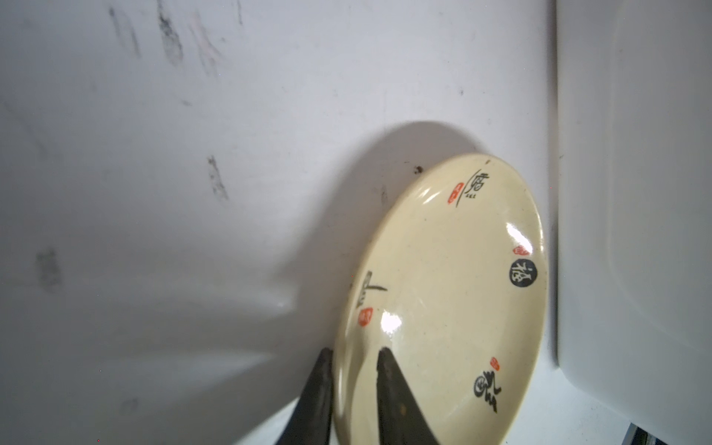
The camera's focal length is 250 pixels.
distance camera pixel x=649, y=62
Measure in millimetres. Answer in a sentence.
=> The estimated depth of pixel x=649, y=62 from the camera is 134 mm.
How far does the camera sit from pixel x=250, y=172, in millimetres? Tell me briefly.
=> Measured from the camera, pixel x=250, y=172 is 77 mm away.
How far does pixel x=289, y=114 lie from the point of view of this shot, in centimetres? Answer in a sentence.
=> The estimated depth of pixel x=289, y=114 from the camera is 8.1 cm.
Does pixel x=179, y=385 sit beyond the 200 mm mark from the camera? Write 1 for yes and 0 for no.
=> 0
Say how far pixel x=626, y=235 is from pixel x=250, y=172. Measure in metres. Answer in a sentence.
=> Measured in 3D, the distance from pixel x=626, y=235 to pixel x=250, y=172 is 0.218 m.
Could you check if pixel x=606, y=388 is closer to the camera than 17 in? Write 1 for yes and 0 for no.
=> 1
